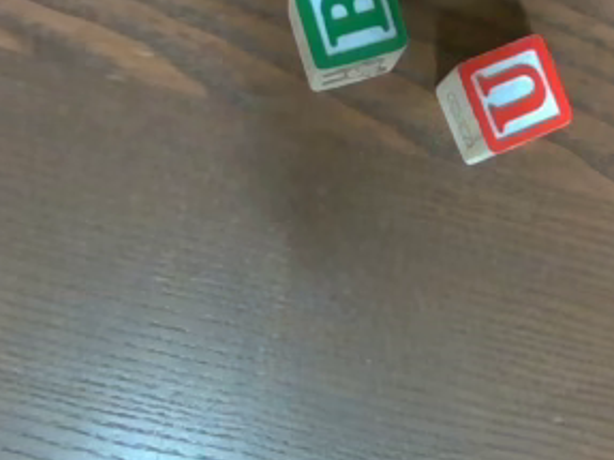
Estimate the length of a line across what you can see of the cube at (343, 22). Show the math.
Physical size ~ 3.3 cm
Endpoints: (296, 36), (399, 7)
Size in pixels = sqrt((399 - 296)**2 + (36 - 7)**2) = 107 px
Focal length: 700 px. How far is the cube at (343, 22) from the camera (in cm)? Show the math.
Distance = focal length * physical size / size in pixels = 700 * 3.3 / 107 = 21.6 cm
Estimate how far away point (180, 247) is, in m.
0.24
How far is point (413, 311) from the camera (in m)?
0.25
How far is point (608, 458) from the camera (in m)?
0.26
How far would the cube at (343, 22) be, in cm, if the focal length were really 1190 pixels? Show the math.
Distance = focal length * physical size / size in pixels = 1190 * 3.3 / 107 = 36.7 cm
